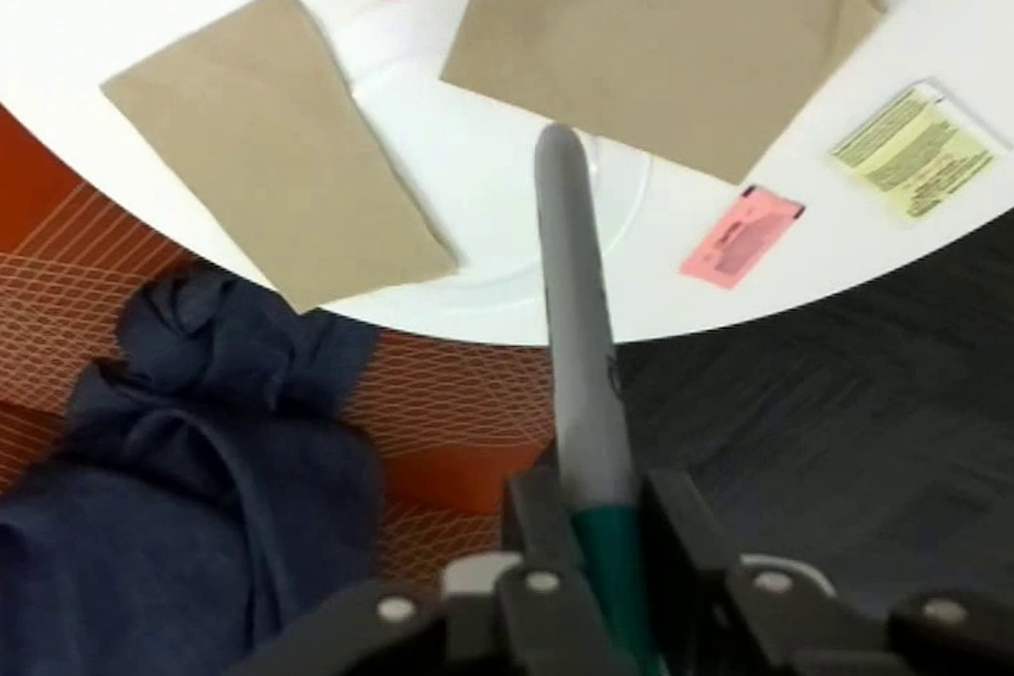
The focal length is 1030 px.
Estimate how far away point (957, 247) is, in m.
1.479
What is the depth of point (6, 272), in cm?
92.9
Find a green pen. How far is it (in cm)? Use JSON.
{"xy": [597, 468], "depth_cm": 16.6}
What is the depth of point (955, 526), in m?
1.992
